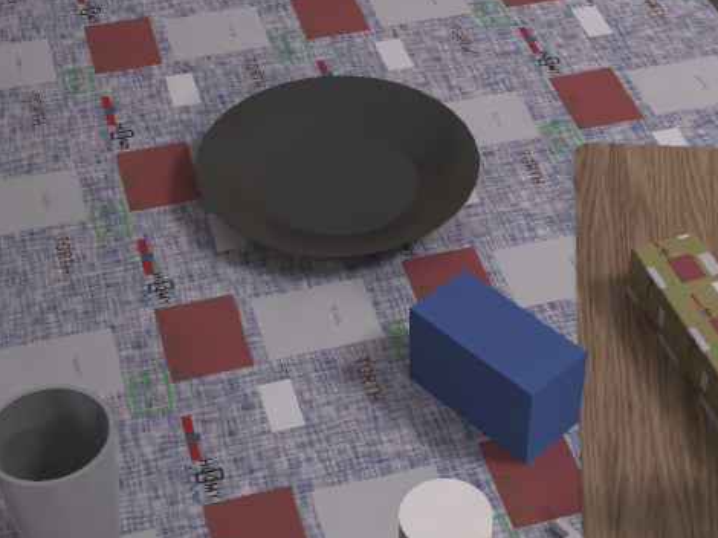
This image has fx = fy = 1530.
> How far into the scene is the block @ (495, 366), counting from the camera?
About 0.873 m
> What's the camera's distance to the plate @ (336, 165)?
About 1.096 m
> What depth would a depth sensor at the camera report for the box @ (717, 347)?
About 0.910 m
